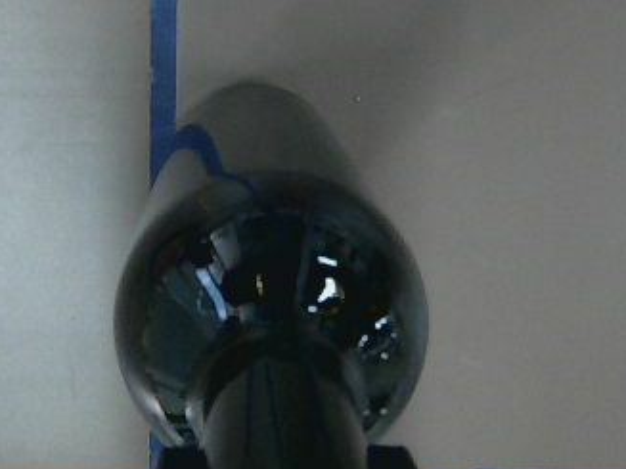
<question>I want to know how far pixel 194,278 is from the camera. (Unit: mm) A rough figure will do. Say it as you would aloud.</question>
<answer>one hundred eighty-nine millimetres</answer>
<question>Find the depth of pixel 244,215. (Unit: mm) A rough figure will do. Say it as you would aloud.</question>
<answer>one hundred ninety-three millimetres</answer>
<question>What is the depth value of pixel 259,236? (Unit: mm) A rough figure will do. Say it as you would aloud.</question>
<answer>one hundred ninety millimetres</answer>
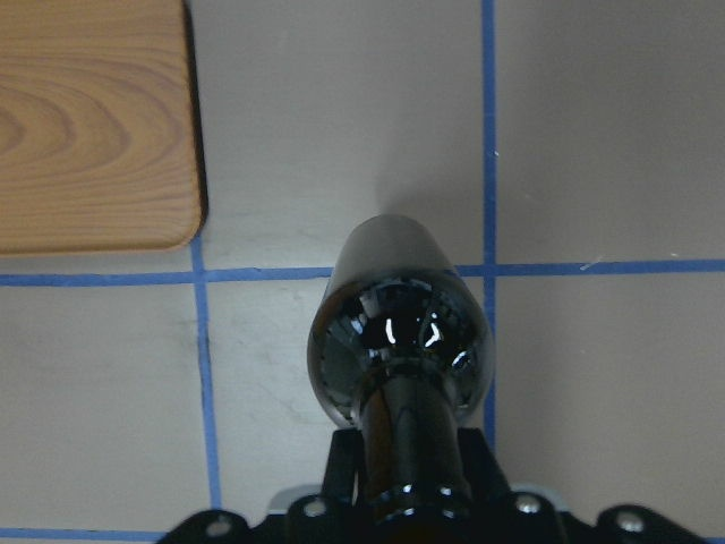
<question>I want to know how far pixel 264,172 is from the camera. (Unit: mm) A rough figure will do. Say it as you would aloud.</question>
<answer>four hundred twenty-four millimetres</answer>
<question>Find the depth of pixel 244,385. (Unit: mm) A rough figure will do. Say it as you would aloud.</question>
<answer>four hundred fifty millimetres</answer>
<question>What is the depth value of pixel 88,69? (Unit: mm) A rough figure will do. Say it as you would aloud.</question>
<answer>four hundred eighteen millimetres</answer>
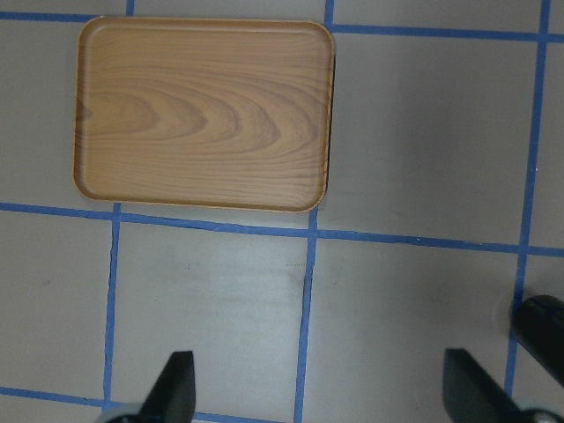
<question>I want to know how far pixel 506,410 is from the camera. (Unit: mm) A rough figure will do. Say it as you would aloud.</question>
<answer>one hundred ten millimetres</answer>
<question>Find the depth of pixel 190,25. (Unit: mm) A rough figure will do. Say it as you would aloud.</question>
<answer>four hundred eighty-two millimetres</answer>
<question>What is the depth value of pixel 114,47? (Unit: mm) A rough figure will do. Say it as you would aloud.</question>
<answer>four hundred ninety-two millimetres</answer>
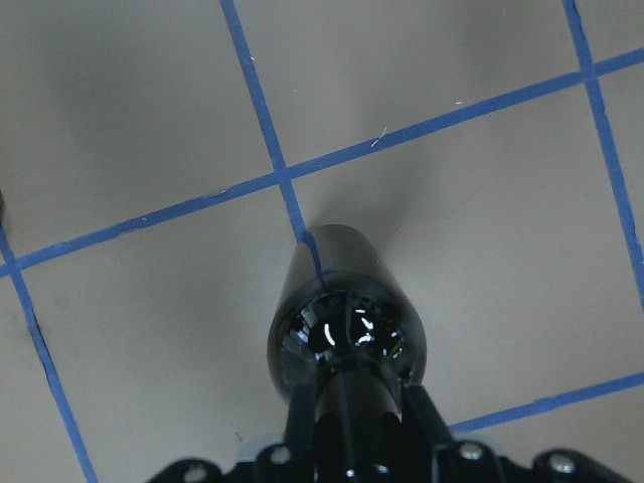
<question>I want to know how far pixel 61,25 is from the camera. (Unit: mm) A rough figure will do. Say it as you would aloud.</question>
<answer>three hundred sixty-three millimetres</answer>
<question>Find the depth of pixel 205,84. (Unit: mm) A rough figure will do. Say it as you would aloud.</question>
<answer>three hundred sixty millimetres</answer>
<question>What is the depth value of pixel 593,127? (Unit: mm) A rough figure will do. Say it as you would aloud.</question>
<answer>three hundred forty-six millimetres</answer>
